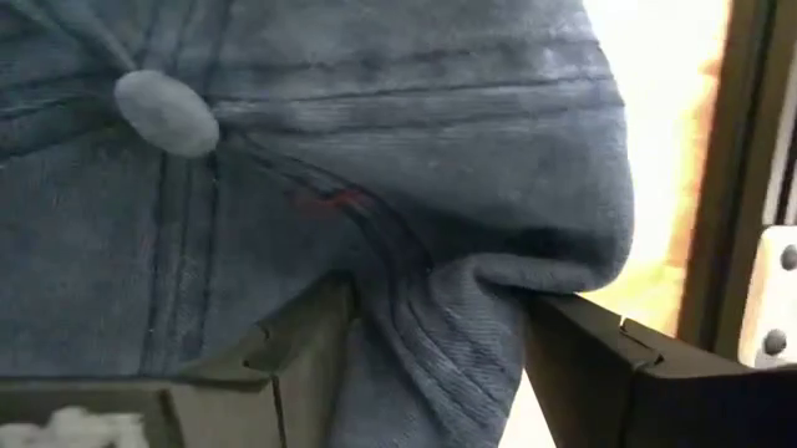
**How far should the jaws open to grab the crown button seen at (166, 110), in mm? Return JSON.**
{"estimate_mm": 15}

**Depth to the crown button seen at (166, 110), please. (in mm) Return JSON.**
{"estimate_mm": 87}

